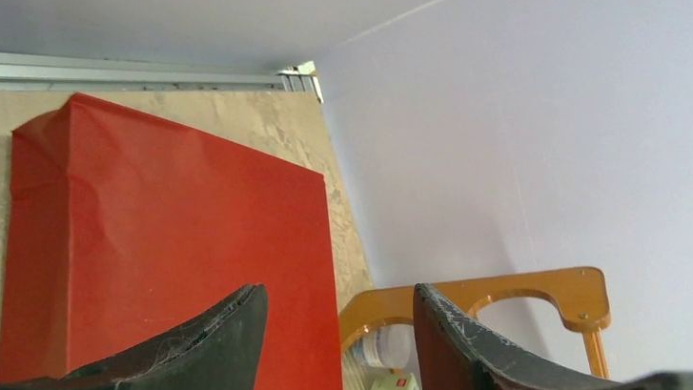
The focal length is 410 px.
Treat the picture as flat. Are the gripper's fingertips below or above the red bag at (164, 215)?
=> below
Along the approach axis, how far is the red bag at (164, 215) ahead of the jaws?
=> about 9.5 cm
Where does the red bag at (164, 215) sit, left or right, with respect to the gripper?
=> left
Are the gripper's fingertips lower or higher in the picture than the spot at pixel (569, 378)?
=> higher
